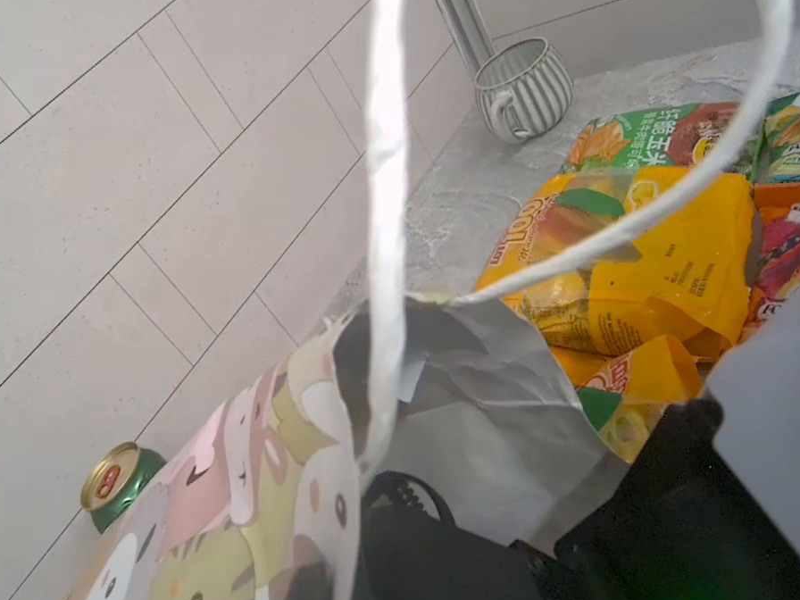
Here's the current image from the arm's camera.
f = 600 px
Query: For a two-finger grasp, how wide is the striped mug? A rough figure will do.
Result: approx. 4in
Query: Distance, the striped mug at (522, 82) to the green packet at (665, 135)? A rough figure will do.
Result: approx. 7in
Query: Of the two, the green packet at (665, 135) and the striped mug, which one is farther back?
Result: the striped mug
